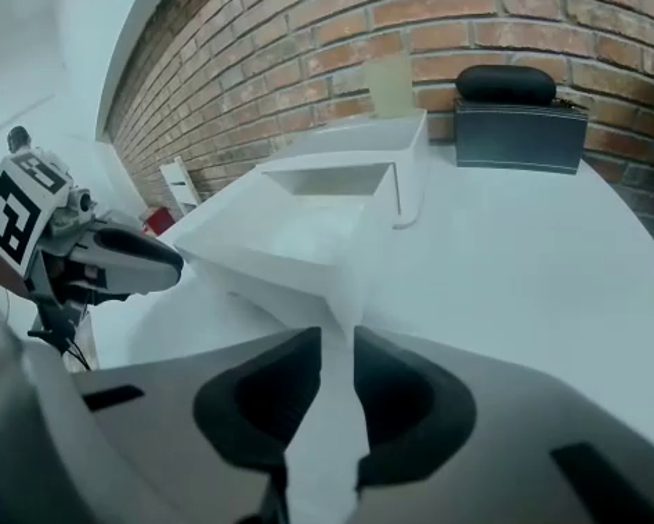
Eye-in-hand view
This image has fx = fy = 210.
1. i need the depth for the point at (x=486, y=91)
0.198 m.
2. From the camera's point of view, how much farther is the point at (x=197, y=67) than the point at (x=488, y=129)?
0.237 m.
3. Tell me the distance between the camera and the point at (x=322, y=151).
0.218 m.
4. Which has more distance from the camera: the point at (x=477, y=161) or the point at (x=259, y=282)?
The point at (x=477, y=161).
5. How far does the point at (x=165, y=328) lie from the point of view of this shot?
0.204 m.
